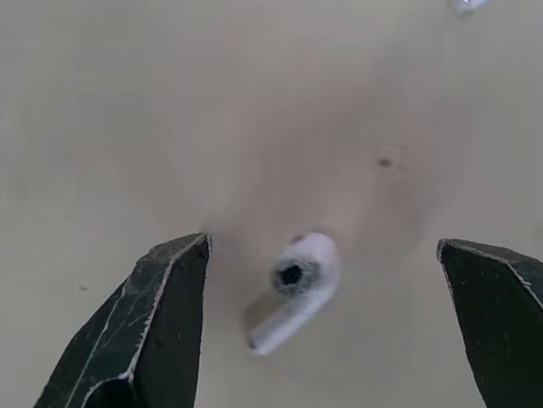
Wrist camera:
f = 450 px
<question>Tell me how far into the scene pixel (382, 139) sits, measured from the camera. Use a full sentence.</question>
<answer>From the viewpoint of this photo, pixel (382, 139) is 0.110 m away.</answer>
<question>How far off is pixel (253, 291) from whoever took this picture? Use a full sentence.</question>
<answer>Pixel (253, 291) sits 0.107 m from the camera.</answer>
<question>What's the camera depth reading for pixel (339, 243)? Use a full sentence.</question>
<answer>As far as I can tell, pixel (339, 243) is 0.108 m from the camera.</answer>
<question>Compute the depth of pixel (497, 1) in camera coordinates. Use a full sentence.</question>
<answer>The camera's distance to pixel (497, 1) comes out to 0.112 m.</answer>
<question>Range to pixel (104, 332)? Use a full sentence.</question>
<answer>The z-distance from the camera to pixel (104, 332) is 0.066 m.</answer>
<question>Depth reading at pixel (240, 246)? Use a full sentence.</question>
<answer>The camera's distance to pixel (240, 246) comes out to 0.108 m.</answer>
